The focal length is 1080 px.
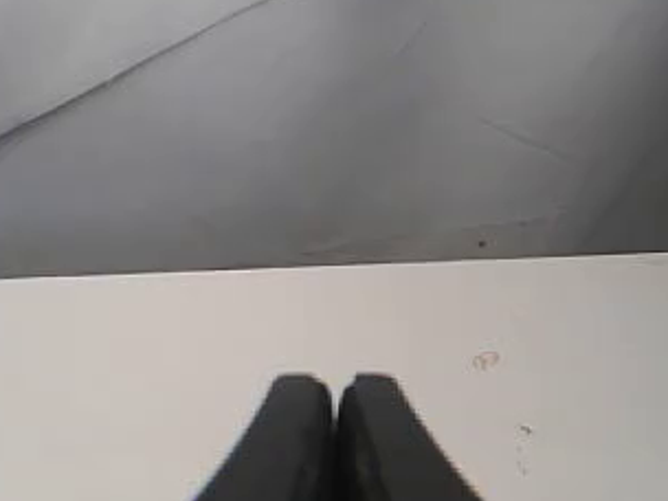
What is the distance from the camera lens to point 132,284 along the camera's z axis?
2.355ft

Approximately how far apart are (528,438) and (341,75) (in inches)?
19.61

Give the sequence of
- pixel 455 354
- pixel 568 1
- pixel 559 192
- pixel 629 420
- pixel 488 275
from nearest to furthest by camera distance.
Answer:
pixel 629 420
pixel 455 354
pixel 488 275
pixel 568 1
pixel 559 192

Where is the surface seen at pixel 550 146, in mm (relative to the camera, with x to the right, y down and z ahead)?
(195, -94, 975)

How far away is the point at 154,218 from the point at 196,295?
33.7 cm

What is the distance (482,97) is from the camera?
95.9 cm

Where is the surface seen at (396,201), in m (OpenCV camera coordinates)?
(0.058, -0.046, 1.003)

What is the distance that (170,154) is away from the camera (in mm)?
991

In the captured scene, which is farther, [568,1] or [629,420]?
[568,1]

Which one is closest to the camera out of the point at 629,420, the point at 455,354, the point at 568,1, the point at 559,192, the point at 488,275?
the point at 629,420

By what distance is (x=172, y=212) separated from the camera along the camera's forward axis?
1.02 meters

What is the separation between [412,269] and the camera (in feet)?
2.34

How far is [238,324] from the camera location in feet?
2.15

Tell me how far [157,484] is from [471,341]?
0.20m

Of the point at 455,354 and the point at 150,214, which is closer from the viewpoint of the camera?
the point at 455,354

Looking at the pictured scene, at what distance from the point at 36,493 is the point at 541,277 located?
338 mm

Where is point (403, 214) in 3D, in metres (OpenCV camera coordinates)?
(0.065, -0.034, 1.009)

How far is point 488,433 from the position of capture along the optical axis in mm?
533

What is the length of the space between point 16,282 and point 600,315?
38.2cm

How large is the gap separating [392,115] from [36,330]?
0.42 metres

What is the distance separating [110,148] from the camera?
98.9 centimetres

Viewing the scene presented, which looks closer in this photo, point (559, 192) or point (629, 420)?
point (629, 420)

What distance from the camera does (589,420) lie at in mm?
540
